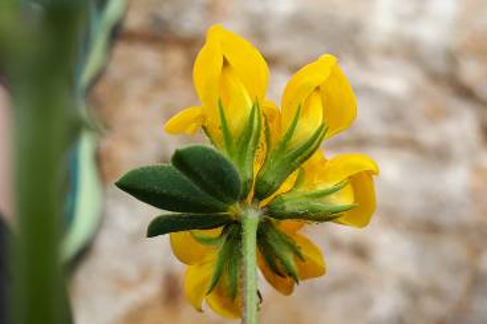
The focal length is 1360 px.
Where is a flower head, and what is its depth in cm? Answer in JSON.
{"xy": [255, 171], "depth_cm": 11.7}
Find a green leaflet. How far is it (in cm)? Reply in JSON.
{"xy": [167, 190], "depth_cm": 10.4}
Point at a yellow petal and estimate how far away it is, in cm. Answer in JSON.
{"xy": [228, 79], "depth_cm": 11.2}
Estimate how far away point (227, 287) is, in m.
0.116
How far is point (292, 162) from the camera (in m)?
0.115
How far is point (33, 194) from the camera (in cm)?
6.5
